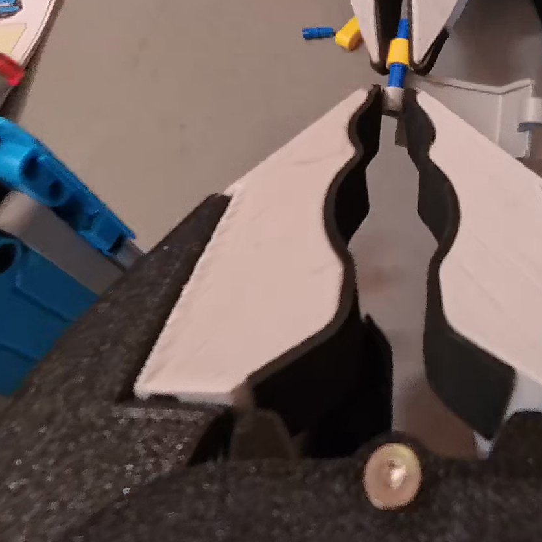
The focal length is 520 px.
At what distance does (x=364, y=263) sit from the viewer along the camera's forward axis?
0.642 feet

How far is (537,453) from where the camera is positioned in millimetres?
58

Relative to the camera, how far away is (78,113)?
0.26 metres

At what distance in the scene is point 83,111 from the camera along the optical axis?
0.870 feet

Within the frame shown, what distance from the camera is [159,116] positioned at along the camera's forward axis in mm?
252

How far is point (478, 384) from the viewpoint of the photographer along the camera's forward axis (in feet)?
0.23

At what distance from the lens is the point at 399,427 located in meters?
0.17
